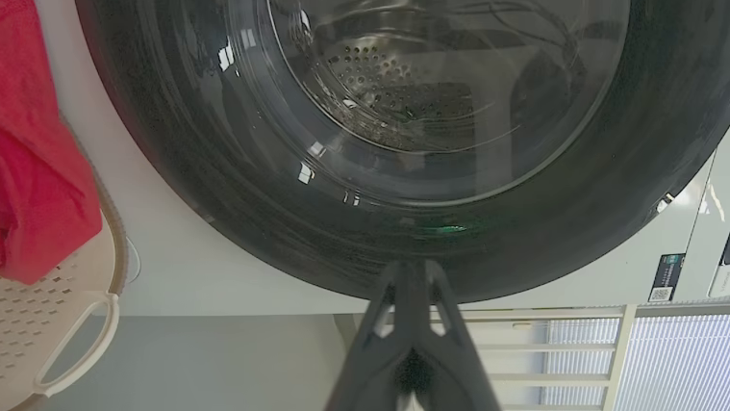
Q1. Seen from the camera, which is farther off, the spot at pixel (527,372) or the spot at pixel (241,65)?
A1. spot at pixel (527,372)

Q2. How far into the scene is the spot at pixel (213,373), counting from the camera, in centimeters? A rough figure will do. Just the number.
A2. 100

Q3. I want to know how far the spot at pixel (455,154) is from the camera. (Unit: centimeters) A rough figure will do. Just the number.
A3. 43

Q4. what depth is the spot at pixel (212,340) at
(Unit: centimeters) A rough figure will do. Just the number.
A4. 98

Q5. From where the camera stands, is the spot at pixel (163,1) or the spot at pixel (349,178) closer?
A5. spot at pixel (163,1)

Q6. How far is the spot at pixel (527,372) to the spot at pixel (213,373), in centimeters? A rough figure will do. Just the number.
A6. 144

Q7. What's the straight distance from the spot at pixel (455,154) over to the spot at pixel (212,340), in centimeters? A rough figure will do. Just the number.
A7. 75

